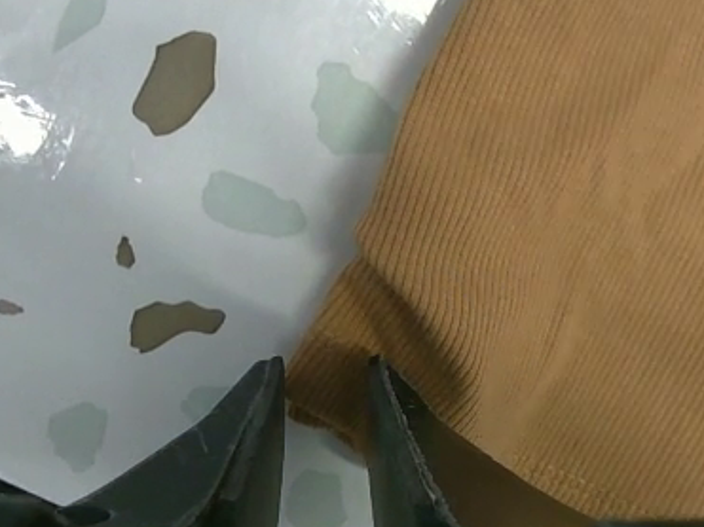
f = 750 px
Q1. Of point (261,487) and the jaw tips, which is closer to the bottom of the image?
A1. point (261,487)

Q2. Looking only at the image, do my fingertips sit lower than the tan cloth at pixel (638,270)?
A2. yes

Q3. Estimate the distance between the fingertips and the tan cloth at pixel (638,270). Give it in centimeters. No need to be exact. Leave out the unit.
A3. 7

